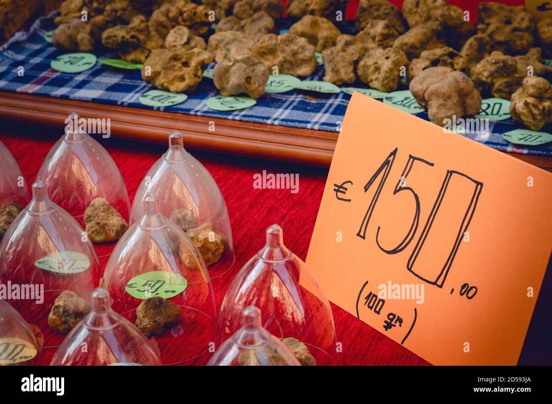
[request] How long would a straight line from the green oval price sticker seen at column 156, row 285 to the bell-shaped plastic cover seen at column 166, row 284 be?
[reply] Just about 0.7 cm.
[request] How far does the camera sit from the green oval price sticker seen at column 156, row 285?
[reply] Looks like 63.1 cm.
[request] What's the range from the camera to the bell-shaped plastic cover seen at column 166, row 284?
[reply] It's about 63.1 cm away.
